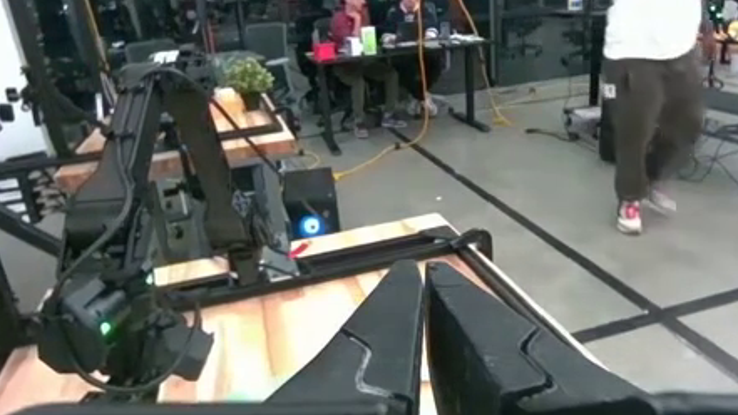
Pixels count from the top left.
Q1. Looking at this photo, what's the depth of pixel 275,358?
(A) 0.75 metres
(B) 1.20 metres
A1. A

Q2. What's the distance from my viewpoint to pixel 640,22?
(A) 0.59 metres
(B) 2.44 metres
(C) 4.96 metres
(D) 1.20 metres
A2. B

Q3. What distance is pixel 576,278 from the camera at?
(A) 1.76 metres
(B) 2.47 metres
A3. B

